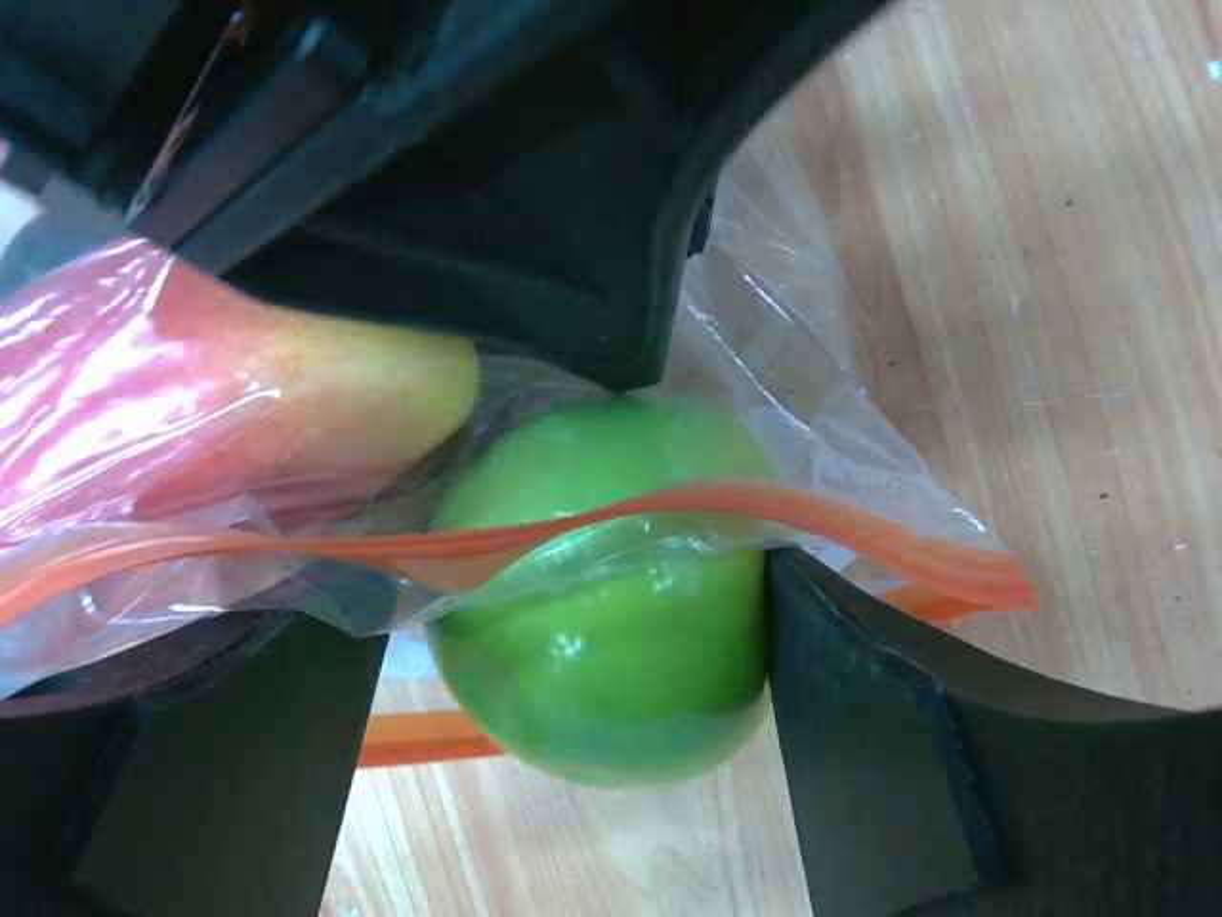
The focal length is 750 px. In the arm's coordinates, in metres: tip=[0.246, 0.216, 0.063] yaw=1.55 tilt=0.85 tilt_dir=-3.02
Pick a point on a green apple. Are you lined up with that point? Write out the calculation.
Green apple: pixel (604, 660)
Where the gripper would land if lowered straight down: (573, 551)
Offset right in the image ≈ 0.011 m
Offset up in the image ≈ -0.014 m
Image right, in the arm's axes = (cos(yaw), sin(yaw)) = (cos(1.55), sin(1.55)) = (0.021, 1.000)
Image up, in the arm's axes = (-sin(yaw), cos(yaw)) = (-1.000, 0.021)
Move = offset right · image right + offset up · image up = 0.011 · (0.021, 1.000) + (-0.014) · (-1.000, 0.021) = (0.014, 0.011) m
New position = tip + move = (0.246, 0.216) + (0.014, 0.011) = (0.260, 0.227) m
Distance to move = √(0.014² + 0.011²) = 0.018 m
Lined up (within 0.02 m)? 0.018 < 0.02, so yes
